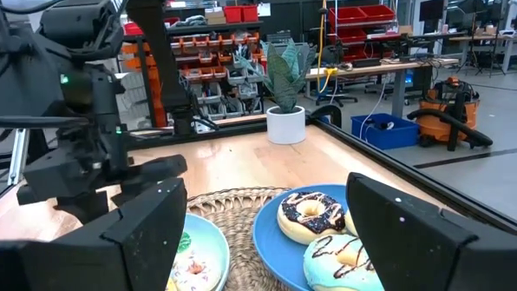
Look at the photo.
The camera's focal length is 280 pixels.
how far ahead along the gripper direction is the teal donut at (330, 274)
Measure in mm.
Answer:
90 mm
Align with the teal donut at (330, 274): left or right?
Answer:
right
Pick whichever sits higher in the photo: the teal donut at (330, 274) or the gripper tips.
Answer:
the gripper tips
